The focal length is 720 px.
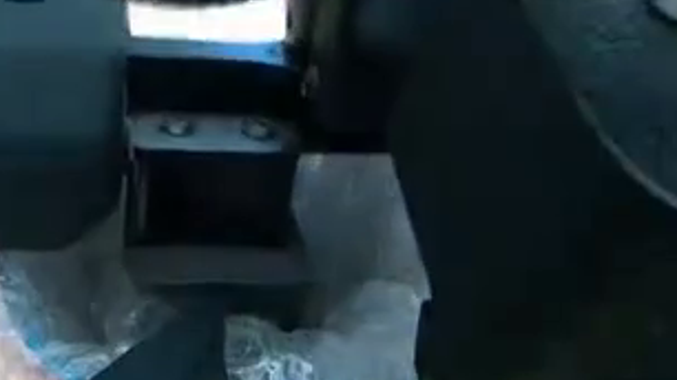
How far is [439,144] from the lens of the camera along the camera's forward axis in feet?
0.245

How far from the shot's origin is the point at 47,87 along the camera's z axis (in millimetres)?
89

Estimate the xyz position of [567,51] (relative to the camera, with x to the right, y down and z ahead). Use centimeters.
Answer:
(1.8, -1.1, 5.9)

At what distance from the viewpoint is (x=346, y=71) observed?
10.6cm

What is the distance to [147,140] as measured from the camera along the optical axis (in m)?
0.103

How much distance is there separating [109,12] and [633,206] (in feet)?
0.256

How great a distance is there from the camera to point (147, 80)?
0.347 ft

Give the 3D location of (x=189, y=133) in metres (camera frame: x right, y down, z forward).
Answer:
(-0.022, -0.008, 0.106)

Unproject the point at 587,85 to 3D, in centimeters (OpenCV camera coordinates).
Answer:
(1.9, -0.8, 5.7)

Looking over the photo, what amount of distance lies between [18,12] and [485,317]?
0.075m

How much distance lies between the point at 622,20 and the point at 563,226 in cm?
1.7

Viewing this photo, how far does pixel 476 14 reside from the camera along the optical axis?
0.069 meters

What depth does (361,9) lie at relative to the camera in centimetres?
9.8

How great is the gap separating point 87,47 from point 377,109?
4.3 centimetres

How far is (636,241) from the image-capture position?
0.053m

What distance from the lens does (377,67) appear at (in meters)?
0.104
